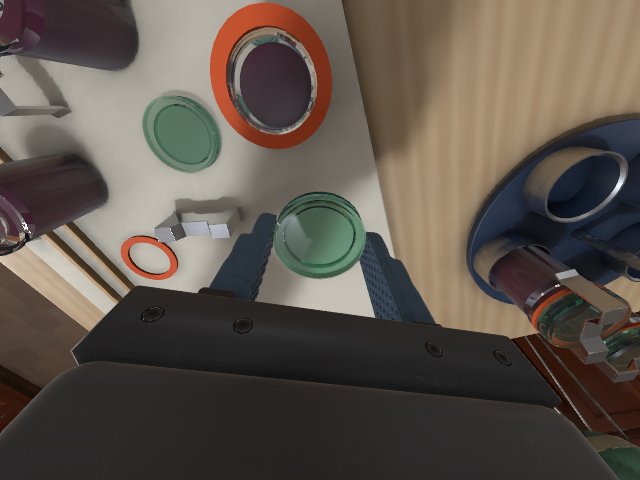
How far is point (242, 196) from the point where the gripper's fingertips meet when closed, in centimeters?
11.5

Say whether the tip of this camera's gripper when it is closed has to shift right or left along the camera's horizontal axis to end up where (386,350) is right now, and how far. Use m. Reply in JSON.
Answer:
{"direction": "right", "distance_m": 0.017}

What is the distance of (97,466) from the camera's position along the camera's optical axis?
0.03m

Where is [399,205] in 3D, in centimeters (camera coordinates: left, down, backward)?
(-8.4, -3.7, -24.6)

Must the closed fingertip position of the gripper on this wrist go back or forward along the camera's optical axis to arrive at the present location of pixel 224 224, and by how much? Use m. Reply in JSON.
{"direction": "forward", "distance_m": 0.048}

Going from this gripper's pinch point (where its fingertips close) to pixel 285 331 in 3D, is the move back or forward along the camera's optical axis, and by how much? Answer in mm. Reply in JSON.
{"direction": "back", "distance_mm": 95}

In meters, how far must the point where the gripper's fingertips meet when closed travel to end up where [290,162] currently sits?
0.10

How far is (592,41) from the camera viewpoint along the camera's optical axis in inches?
7.10

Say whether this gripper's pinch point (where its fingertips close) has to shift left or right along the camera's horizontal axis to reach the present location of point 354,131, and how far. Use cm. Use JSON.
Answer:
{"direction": "right", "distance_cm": 3.0}

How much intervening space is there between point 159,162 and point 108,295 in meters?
0.19

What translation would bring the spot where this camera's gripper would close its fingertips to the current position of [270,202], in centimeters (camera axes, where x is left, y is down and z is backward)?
(4.9, -3.5, -8.0)

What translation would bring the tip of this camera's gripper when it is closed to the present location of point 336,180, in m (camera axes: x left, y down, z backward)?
(-0.016, -0.054, -0.070)

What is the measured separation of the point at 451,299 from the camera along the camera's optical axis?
316mm

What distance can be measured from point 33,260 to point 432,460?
0.43m

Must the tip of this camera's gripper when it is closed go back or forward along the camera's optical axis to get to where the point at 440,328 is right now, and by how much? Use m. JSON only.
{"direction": "back", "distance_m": 0.083}

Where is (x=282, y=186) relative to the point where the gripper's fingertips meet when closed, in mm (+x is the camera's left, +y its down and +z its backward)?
(36, -49, -72)

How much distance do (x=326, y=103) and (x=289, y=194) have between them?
118 mm

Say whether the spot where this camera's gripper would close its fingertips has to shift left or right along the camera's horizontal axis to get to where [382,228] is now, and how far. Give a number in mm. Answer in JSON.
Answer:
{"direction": "right", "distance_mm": 67}

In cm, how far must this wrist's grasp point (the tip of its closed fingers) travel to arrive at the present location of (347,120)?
11.1

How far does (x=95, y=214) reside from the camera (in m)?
0.24
